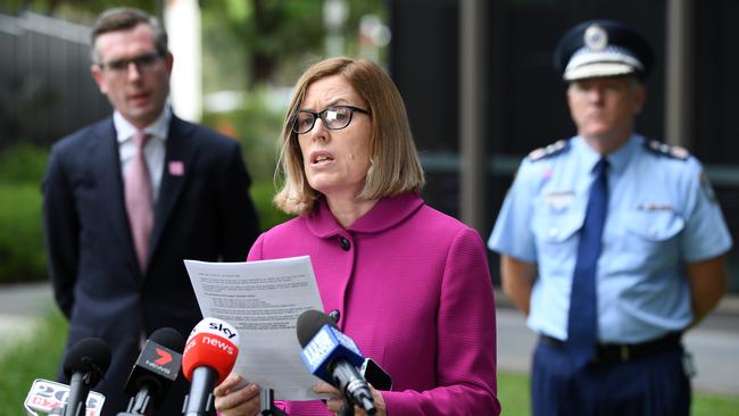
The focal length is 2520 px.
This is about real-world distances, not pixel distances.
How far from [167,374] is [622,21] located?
679 inches

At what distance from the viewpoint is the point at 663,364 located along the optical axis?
30.5 ft

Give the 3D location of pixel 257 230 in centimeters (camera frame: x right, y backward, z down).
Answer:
(-44, -992, 9)

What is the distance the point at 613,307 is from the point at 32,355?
25.8ft

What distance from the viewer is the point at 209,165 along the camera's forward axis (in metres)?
9.76

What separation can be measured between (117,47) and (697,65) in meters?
12.3

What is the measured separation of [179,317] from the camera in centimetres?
936

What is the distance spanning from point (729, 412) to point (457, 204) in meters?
8.62

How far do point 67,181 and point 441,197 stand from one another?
14202 millimetres

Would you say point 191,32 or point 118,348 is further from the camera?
point 191,32

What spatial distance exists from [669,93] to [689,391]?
12190 millimetres

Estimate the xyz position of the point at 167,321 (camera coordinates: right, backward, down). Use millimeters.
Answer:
(-750, -9359, 420)

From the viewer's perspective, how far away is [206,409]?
4.92m

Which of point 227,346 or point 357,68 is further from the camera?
point 357,68

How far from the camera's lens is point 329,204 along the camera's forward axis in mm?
6492

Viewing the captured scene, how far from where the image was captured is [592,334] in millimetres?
9289

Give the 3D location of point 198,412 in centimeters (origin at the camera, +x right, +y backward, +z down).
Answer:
(-33, -487, 39)

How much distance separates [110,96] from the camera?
9.76 meters

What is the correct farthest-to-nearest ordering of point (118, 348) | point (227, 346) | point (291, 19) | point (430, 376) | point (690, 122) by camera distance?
point (291, 19)
point (690, 122)
point (118, 348)
point (430, 376)
point (227, 346)

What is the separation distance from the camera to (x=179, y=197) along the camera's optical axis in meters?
9.55

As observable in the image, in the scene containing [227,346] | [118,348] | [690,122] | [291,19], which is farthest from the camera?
[291,19]

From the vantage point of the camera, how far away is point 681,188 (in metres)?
9.62
